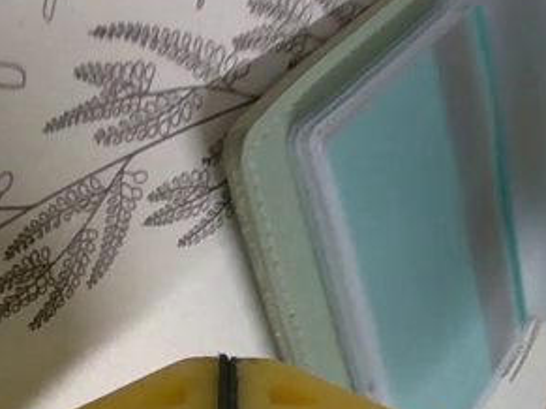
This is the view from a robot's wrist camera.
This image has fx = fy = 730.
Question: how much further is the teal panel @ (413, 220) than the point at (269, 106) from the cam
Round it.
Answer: 3 centimetres

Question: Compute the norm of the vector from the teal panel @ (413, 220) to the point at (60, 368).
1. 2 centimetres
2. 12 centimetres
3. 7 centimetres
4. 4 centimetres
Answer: 3

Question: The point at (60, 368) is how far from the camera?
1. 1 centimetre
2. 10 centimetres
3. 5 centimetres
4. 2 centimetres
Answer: 2

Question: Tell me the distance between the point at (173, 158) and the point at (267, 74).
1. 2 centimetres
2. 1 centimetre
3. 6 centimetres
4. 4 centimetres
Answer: 1

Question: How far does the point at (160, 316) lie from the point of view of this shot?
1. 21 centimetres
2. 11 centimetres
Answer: 2

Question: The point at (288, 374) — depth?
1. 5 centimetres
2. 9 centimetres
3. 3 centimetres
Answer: 2

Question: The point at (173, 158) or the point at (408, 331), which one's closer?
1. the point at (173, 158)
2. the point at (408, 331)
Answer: 1

